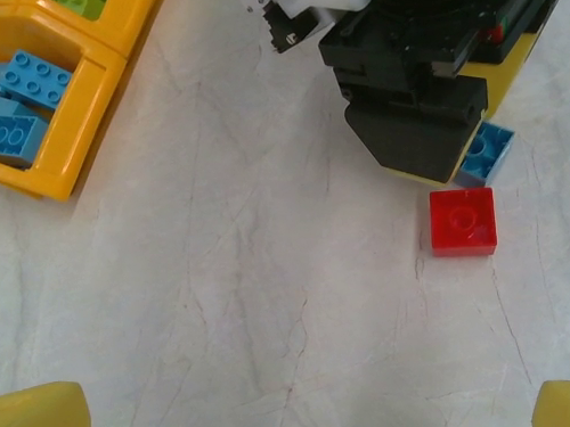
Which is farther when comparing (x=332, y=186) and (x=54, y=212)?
(x=54, y=212)

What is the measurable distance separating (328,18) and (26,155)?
0.758 ft

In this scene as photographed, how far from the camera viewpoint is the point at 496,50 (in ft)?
0.559

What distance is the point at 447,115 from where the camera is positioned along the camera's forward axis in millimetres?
180

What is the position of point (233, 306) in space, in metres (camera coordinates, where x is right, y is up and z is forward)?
(-0.032, -0.059, 0.280)

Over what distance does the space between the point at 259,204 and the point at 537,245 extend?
168mm

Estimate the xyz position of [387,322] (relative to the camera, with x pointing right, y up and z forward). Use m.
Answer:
(0.057, -0.061, 0.244)

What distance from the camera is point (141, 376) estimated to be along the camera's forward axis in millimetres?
284

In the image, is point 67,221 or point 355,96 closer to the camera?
point 355,96

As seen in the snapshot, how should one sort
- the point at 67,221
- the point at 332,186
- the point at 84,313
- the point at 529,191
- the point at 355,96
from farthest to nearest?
the point at 67,221, the point at 84,313, the point at 332,186, the point at 529,191, the point at 355,96

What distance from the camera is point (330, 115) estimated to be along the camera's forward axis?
304mm

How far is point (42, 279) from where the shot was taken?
341mm

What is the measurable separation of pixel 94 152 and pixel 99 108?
0.042 meters

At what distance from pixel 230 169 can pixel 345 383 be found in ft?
0.531

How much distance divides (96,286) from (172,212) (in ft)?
0.250

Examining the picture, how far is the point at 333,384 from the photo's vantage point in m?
0.242

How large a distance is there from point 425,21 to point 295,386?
0.638 ft

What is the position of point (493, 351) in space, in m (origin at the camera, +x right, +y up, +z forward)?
(0.107, -0.071, 0.221)

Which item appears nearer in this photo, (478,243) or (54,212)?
(478,243)

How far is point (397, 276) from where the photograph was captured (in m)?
0.251

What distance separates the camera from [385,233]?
0.859 ft

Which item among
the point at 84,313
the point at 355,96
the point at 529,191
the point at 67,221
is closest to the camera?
the point at 355,96

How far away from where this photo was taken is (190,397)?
268 millimetres
